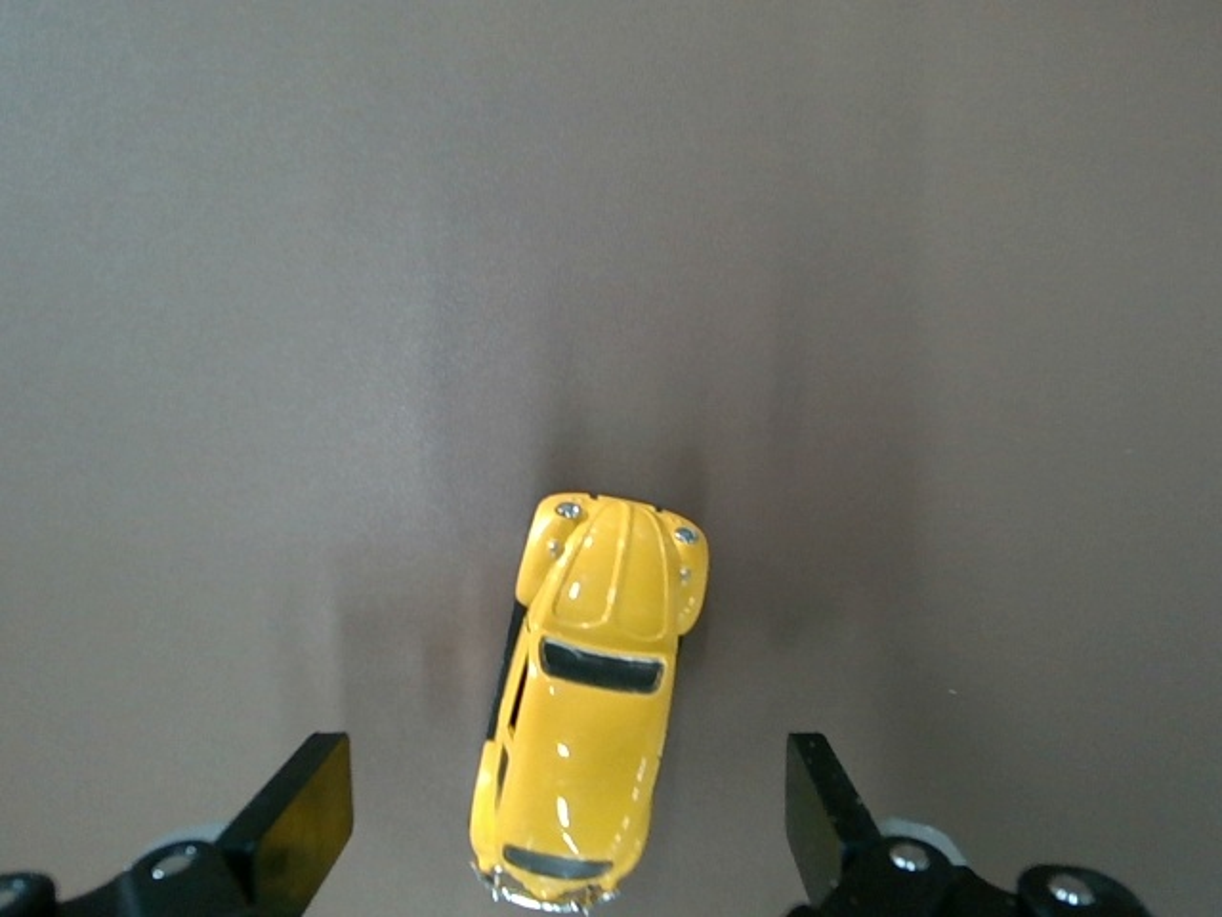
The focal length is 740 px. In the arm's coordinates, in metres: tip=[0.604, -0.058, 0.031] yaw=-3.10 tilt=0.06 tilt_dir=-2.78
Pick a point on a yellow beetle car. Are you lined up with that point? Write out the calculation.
Yellow beetle car: pixel (613, 574)
Where the gripper would land: (570, 739)
Offset right in the image ≈ 0.011 m
Offset up in the image ≈ 0.037 m
Image right, in the arm's axes = (cos(yaw), sin(yaw)) = (cos(-3.10), sin(-3.10)) = (-0.999, -0.042)
Image up, in the arm's axes = (-sin(yaw), cos(yaw)) = (0.042, -0.999)
Move = offset right × image right + offset up × image up = 0.011 × (-0.999, -0.042) + 0.037 × (0.042, -0.999) = (-0.009, -0.037) m
Target = tip + move = (0.604, -0.058) + (-0.009, -0.037) = (0.595, -0.095) m
Length of the move = √((-0.009)² + (-0.037)²) = 0.038 m
Lined up (within 0.02 m)? 0.038 ≥ 0.02, so no
